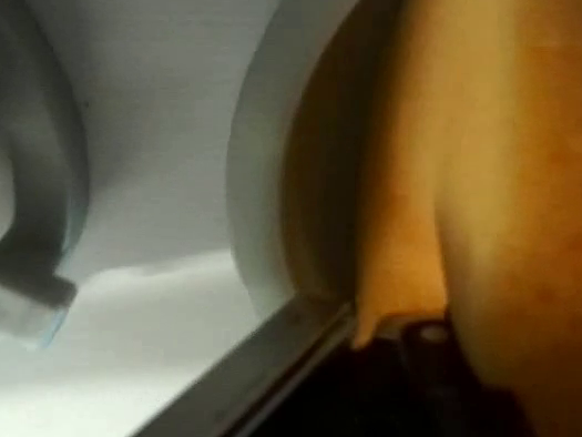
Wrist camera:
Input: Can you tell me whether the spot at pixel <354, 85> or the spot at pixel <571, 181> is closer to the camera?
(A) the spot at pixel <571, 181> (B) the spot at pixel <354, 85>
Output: A
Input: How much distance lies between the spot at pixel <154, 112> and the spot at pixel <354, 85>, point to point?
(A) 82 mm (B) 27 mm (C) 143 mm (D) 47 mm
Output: D
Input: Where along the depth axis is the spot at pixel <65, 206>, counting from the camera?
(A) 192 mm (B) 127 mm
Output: A
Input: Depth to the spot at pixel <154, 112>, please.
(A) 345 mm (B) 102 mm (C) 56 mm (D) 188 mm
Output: D
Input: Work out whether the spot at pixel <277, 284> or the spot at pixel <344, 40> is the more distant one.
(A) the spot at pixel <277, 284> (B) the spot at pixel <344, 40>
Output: A
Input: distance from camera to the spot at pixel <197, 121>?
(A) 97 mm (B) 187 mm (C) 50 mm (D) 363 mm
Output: B
